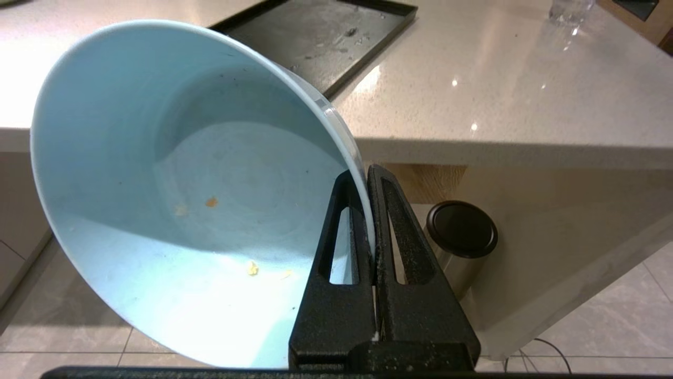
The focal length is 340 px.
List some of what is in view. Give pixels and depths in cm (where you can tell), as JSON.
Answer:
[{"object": "black lid", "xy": [462, 232], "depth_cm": 96.9}, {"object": "dish", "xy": [174, 211]}]

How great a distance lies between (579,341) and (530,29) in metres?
1.005

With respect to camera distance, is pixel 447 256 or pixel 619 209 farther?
pixel 447 256

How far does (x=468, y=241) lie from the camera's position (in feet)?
3.117

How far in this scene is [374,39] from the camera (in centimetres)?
55.1

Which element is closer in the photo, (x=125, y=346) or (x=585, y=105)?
(x=585, y=105)

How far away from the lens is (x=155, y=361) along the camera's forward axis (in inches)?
38.21

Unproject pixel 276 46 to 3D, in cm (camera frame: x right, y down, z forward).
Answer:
(-9.5, -22.3, 51.7)

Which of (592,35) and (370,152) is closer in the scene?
(370,152)

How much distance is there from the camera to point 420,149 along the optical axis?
1.307 ft

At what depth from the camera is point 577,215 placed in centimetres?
71.1

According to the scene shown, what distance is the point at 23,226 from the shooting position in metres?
1.055

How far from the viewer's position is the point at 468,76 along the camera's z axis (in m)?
0.494

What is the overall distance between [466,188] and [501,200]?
26.0cm

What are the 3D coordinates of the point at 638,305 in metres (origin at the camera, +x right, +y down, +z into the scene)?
(1.051, 0.395, 1.178)

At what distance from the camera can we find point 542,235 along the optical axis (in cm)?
81.6

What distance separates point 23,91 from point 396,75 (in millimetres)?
473

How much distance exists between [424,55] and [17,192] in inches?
48.96
